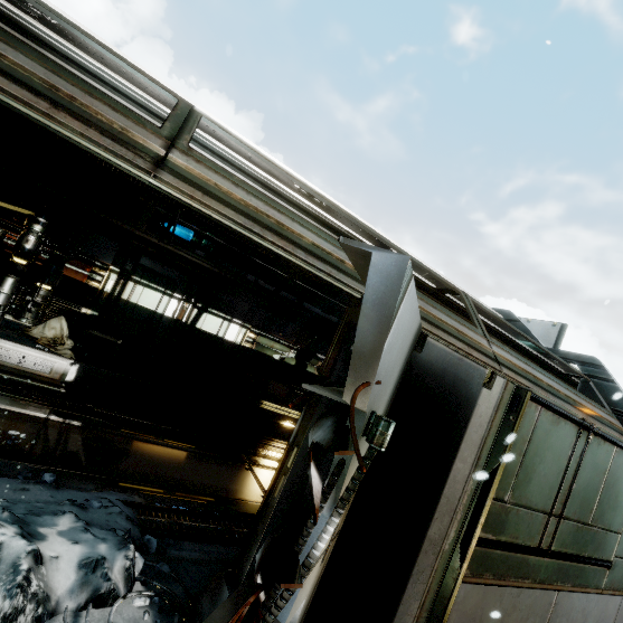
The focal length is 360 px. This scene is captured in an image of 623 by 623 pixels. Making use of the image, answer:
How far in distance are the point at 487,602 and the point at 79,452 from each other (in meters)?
5.26

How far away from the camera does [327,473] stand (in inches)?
98.7

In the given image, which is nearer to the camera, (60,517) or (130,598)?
(130,598)

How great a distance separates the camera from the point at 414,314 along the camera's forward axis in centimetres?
207

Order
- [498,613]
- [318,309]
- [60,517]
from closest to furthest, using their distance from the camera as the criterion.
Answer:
[60,517]
[498,613]
[318,309]

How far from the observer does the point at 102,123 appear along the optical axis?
201cm

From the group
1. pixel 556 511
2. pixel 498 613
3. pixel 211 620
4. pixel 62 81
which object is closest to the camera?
pixel 211 620

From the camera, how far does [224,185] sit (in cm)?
244

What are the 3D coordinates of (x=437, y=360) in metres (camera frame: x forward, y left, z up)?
(3.00, -1.05, -0.41)

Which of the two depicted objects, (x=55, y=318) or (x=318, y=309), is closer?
(x=55, y=318)

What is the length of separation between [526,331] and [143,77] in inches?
304

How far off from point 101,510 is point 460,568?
3.68 meters

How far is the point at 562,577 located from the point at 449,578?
179 centimetres

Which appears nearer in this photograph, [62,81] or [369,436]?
[369,436]

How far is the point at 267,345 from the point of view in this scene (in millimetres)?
11199

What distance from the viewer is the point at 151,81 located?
8.72 ft

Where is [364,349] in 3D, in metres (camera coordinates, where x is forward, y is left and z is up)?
(1.61, -0.24, -0.17)

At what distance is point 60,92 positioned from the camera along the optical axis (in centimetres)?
194

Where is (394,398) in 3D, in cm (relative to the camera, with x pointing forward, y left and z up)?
(282, -65, -68)

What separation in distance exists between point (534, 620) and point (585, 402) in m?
2.76

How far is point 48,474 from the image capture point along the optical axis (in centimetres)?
408

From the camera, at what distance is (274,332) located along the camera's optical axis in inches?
442

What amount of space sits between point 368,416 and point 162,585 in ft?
7.89
